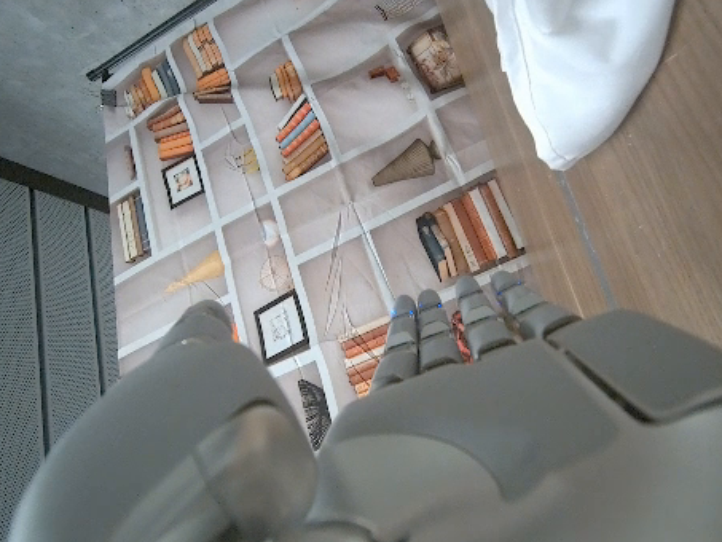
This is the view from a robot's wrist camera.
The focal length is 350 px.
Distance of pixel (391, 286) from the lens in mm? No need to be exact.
636 millimetres
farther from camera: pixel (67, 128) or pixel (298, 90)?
Pixel (67, 128)
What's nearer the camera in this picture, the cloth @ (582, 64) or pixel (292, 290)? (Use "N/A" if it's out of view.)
The cloth @ (582, 64)
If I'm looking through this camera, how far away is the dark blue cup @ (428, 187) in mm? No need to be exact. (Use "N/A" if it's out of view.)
N/A
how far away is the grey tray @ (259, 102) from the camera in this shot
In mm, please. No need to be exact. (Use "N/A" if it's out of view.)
N/A
